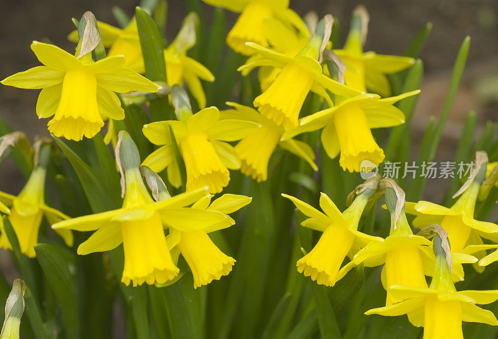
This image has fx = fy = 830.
As the crow flies, the daffodil petal at x=192, y=219 to the yellow petal at x=125, y=81 is 5.9 centimeters.
The span of the green leaf at x=152, y=58 from edge to edge is 0.9 centimeters.
Lengthwise, the daffodil petal at x=192, y=219 comes in at around 2.5 centimeters.
